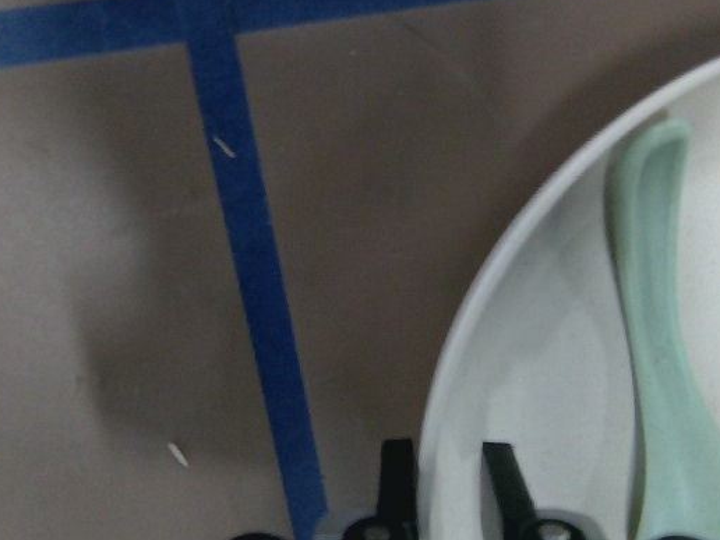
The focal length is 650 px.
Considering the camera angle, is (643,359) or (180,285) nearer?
(180,285)

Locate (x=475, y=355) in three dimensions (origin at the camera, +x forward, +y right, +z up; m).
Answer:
(0.170, 0.030, -0.022)

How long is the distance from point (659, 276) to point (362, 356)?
8.2 cm

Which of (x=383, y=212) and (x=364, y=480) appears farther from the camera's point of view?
(x=364, y=480)

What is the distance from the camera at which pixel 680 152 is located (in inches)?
6.40

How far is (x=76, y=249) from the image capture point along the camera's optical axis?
144 mm

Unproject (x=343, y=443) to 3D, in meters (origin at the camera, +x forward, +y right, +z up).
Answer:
(0.173, -0.004, -0.046)

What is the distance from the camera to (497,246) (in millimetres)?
165

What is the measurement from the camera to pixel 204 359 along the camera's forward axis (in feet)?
0.517

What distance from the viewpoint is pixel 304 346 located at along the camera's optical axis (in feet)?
0.532

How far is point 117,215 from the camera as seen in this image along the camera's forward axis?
144 millimetres

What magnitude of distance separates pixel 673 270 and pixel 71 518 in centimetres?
16.7

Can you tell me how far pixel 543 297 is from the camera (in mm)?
168

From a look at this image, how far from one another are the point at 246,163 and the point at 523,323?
0.266 feet

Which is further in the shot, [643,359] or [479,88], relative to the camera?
[643,359]

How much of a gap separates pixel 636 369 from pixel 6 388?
0.521ft

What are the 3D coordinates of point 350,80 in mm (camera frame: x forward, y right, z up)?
(145, -2, 42)

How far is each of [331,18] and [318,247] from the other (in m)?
0.051

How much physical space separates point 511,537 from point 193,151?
0.328 ft

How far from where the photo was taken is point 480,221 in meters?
0.162

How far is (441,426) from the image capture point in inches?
6.75
